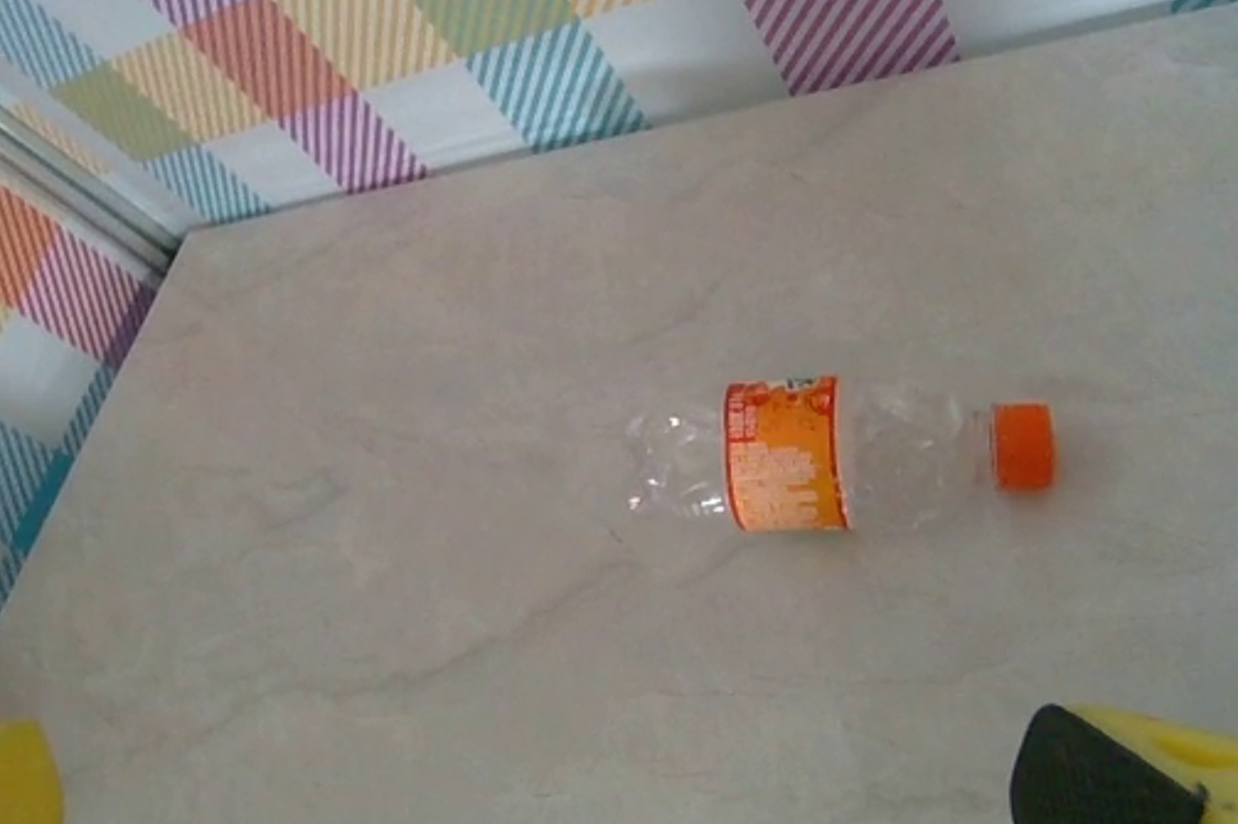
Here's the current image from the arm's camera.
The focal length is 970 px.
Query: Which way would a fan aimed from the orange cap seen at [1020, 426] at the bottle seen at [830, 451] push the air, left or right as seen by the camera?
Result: left
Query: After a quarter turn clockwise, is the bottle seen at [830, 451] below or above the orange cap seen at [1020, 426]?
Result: above
